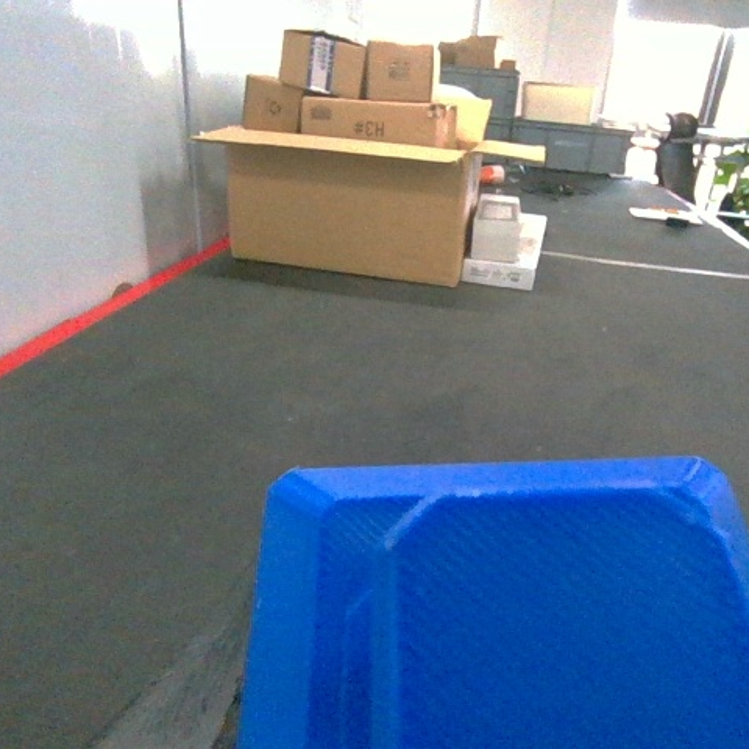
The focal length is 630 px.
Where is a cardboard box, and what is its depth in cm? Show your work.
Pixel: (325, 63)
Opposite edges: (281, 57), (363, 68)
Apparent size = √((363 - 281)² + (68 - 57)²) = 83 px
Actual size ≈ 15.1 cm
Depth = focal length · actual size / apparent size = 630 · 15.1 / 83 = 114.6 cm
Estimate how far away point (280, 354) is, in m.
0.882
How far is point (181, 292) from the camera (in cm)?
108.8
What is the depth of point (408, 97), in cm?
114.4
